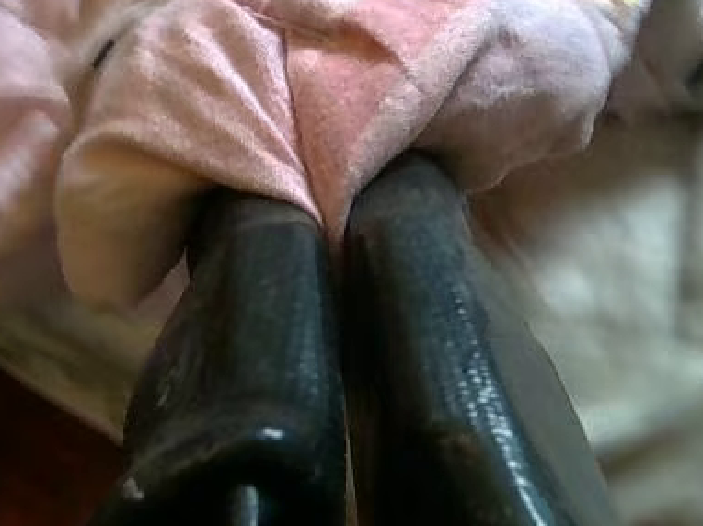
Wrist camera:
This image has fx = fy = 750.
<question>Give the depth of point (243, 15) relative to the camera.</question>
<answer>Approximately 8.8 centimeters.</answer>
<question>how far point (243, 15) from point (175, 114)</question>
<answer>Approximately 1.8 centimeters.</answer>
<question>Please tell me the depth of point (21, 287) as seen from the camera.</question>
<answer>Approximately 44.3 centimeters.</answer>
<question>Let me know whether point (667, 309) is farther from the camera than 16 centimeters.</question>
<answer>Yes.</answer>
